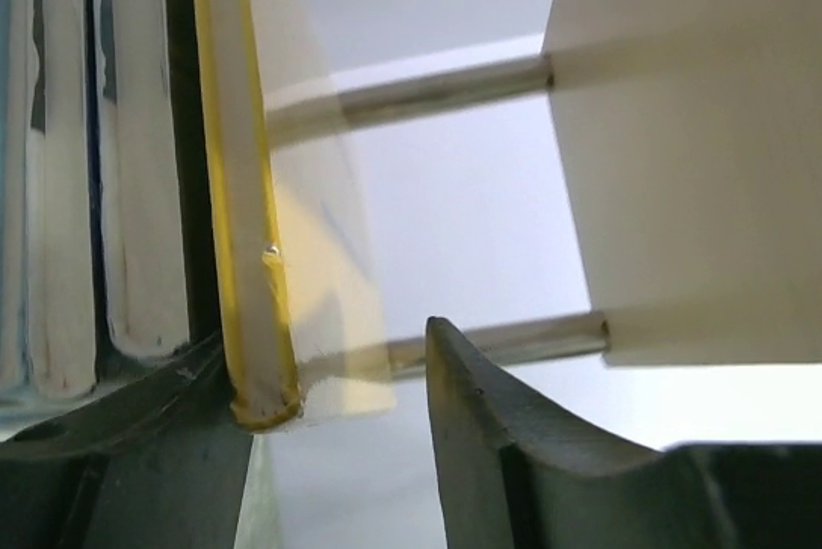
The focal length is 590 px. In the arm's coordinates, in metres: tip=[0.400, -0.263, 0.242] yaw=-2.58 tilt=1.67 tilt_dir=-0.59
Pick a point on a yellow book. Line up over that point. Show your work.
Yellow book: pixel (299, 291)
Going straight down, the gripper lands at: (343, 326)
Gap right in the picture ≈ -0.023 m
Gap up in the picture ≈ -0.020 m (measured parallel to the ground, though from here the point appears above the landing spot)
Picture right, in the arm's axes = (cos(yaw), sin(yaw)) = (cos(-2.58), sin(-2.58)) = (-0.846, -0.533)
Picture up, in the arm's axes = (-sin(yaw), cos(yaw)) = (0.533, -0.846)
Move = gap right × picture right + gap up × picture up = -0.023 × (-0.846, -0.533) + (-0.020) × (0.533, -0.846) = (0.009, 0.029) m
Goal = tip + move = (0.400, -0.263) + (0.009, 0.029) = (0.409, -0.234) m
Distance to move = √(0.009² + 0.029²) = 0.030 m
Already lined up (within 0.02 m)? 0.030 ≥ 0.02, so no
